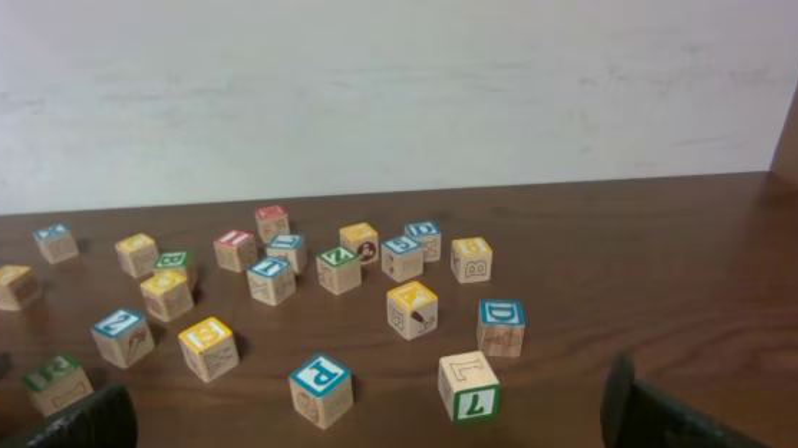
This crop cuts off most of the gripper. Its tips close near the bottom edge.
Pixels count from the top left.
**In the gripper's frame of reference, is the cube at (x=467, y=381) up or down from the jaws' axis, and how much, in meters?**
Down by 0.120 meters.

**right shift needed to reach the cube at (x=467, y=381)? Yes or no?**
Yes.

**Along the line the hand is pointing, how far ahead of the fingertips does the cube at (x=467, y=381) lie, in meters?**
Around 0.161 meters.

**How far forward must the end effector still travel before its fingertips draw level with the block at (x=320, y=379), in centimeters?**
Around 16.4 centimeters.

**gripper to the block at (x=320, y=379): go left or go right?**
Left.

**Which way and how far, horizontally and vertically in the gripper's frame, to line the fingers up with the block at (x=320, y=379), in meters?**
Left by 0.030 meters and down by 0.123 meters.

